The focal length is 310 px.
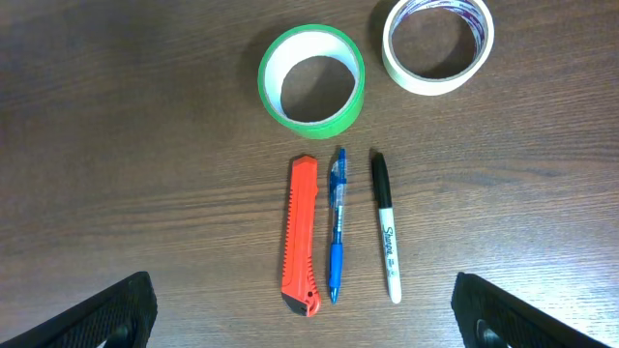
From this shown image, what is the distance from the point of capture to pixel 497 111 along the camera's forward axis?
0.922 feet

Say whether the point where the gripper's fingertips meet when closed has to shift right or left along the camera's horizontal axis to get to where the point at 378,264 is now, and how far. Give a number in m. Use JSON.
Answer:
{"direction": "right", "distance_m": 0.068}

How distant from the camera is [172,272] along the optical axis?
32.9 cm

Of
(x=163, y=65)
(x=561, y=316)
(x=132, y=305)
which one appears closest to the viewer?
(x=132, y=305)

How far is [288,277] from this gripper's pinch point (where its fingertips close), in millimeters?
210

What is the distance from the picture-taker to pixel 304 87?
0.312 m

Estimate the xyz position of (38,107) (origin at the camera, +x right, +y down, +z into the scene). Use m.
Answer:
(-0.317, -0.077, 0.366)

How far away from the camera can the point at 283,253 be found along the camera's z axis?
0.309 m

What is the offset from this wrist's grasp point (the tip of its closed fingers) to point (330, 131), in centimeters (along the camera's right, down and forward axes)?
(2.1, -7.2, 18.8)

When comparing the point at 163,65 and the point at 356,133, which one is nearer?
the point at 356,133

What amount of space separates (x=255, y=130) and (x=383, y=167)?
131 millimetres

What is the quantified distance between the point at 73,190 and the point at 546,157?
0.485 metres

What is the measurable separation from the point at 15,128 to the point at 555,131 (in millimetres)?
574

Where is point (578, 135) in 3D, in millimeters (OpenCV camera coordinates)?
(236, -32, 269)

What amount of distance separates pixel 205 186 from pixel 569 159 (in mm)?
339

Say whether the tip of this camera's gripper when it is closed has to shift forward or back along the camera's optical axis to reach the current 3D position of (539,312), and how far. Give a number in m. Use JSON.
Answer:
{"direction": "back", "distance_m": 0.026}

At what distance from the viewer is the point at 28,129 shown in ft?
1.206

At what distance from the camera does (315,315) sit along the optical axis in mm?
302

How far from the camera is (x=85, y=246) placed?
348 mm

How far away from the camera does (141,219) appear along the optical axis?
0.337 m

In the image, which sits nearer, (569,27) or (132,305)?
(132,305)

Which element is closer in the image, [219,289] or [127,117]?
[219,289]

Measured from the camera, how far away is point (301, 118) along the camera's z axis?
311mm

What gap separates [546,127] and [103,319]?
0.337 meters

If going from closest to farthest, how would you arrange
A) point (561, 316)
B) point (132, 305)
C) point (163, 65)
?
point (132, 305), point (561, 316), point (163, 65)

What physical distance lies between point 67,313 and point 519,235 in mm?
318

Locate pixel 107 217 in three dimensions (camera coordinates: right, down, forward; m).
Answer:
(-0.220, 0.049, 0.345)
